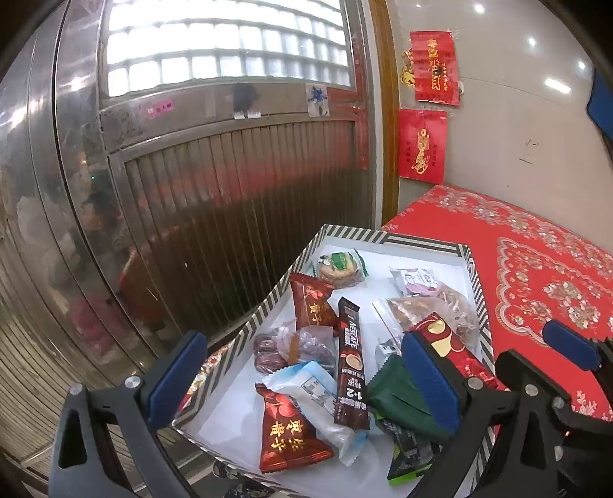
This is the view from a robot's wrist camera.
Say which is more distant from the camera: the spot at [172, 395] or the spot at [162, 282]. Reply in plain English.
The spot at [162, 282] lies farther out.
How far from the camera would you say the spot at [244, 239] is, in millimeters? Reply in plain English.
Estimated at 473 millimetres.
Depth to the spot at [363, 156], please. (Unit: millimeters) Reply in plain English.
That's 683 millimetres.
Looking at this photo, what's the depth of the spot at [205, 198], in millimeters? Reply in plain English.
378 millimetres, roughly.
